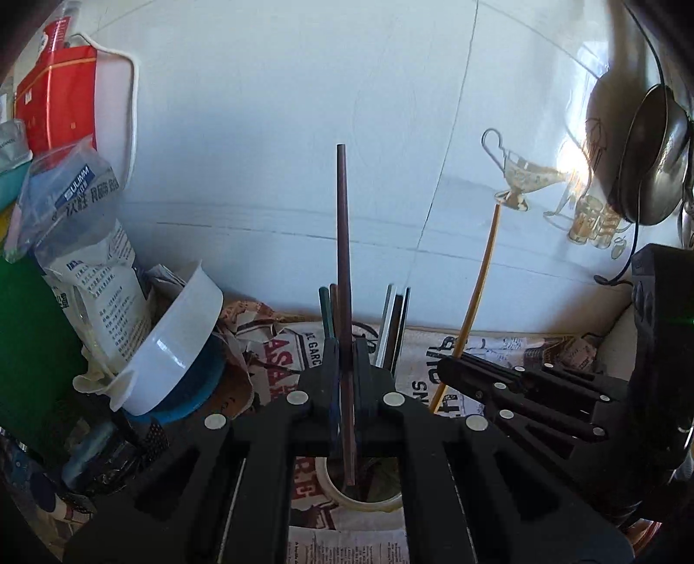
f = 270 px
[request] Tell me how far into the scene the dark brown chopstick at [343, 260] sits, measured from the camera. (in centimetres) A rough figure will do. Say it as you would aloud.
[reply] Fourteen centimetres.
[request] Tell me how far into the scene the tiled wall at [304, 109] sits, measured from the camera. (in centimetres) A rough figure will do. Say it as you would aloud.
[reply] Twenty-one centimetres.
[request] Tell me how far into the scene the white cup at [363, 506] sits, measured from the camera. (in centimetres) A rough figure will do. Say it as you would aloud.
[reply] Fifteen centimetres.
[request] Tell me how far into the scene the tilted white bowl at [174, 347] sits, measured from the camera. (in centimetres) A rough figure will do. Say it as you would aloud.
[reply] Eighteen centimetres.
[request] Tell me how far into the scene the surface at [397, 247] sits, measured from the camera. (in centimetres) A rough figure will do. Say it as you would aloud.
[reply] Thirty centimetres.
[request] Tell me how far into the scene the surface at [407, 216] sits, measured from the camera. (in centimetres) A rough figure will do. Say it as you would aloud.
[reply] Twenty-eight centimetres.
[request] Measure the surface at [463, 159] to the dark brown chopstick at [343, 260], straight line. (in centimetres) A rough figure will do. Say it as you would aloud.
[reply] Nineteen centimetres.
